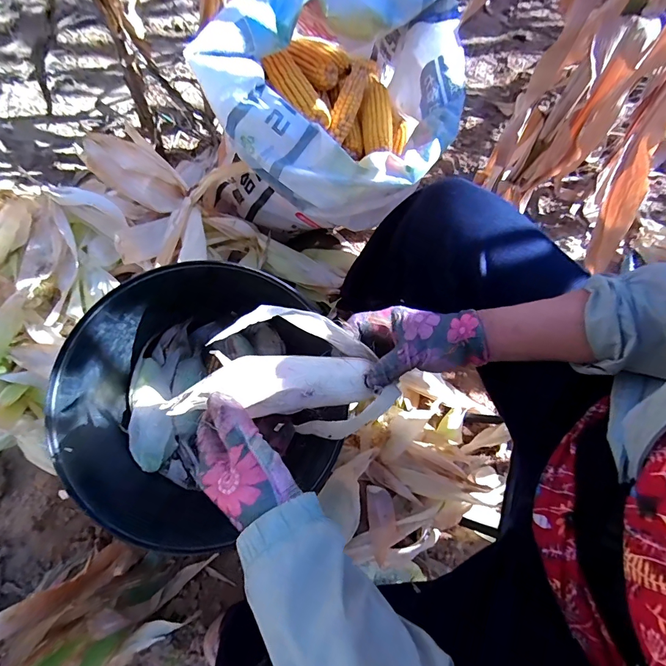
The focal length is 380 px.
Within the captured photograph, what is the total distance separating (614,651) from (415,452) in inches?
15.21

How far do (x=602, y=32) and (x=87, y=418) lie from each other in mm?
971

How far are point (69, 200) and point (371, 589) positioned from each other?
0.678 m

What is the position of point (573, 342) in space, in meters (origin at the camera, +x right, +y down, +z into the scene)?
(0.213, 0.008, 0.338)

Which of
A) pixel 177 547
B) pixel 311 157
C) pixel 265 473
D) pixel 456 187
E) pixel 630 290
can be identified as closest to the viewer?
pixel 265 473

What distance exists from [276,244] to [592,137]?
73.5 cm

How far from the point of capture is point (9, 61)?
110.9cm

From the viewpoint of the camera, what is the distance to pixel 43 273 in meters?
0.639

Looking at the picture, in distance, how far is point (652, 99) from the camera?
806 mm

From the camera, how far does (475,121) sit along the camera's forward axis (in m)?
1.100

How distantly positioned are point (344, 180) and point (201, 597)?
67.7cm

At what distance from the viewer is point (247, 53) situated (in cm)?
51.5

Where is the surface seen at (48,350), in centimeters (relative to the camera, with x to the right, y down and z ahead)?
(-44.9, 2.7, 60.2)

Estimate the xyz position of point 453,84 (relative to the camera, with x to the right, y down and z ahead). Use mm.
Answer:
(174, -359, 552)

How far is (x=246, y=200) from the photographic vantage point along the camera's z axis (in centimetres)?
71.7

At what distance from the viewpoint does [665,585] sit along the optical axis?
0.190 m

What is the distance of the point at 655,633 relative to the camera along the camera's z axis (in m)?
0.189

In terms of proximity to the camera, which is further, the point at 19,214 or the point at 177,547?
the point at 19,214

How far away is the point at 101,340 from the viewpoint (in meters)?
0.448

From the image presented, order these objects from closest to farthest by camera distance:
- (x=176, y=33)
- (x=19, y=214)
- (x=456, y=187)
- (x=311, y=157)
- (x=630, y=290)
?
(x=630, y=290), (x=456, y=187), (x=311, y=157), (x=19, y=214), (x=176, y=33)

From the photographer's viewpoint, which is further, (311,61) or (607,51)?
(311,61)

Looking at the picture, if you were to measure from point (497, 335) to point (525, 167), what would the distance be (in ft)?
1.384
